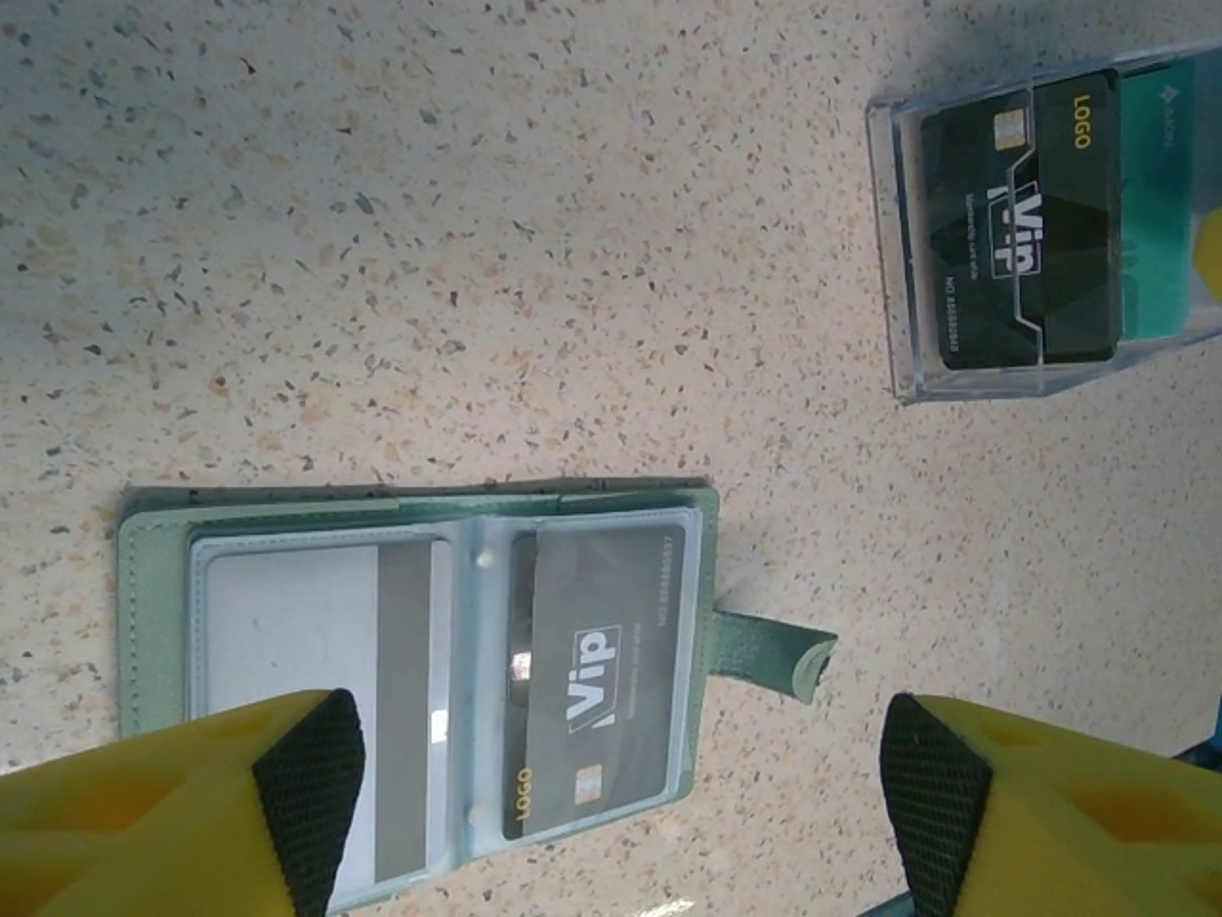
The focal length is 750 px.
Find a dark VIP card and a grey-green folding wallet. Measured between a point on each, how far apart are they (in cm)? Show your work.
Dark VIP card: pixel (592, 593), depth ~ 20.4 cm
Grey-green folding wallet: pixel (527, 635), depth ~ 19.5 cm
Difference in the image plane ~ 1.9 cm
Depth difference = 20.4 - 19.5 = 0.9 cm
Straight-line distance = sqrt(difference in the image plane**2 + depth difference**2) = sqrt(1.9**2 + 0.9**2) = 2.1 cm
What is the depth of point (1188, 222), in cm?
24.2
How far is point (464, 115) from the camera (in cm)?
17.9
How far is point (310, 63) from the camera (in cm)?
16.0
